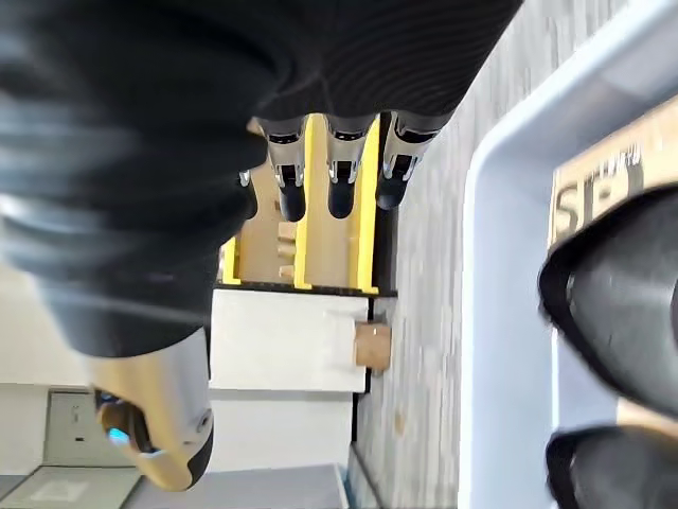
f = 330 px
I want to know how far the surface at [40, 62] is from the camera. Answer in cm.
4.0 cm.

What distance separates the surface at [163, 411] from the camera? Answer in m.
0.072 m.

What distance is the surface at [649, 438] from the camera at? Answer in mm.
209 mm.

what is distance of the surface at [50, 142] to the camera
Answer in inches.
1.8 in.

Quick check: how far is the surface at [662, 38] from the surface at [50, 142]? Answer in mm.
305 mm.

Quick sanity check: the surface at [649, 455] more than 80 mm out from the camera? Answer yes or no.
Yes.

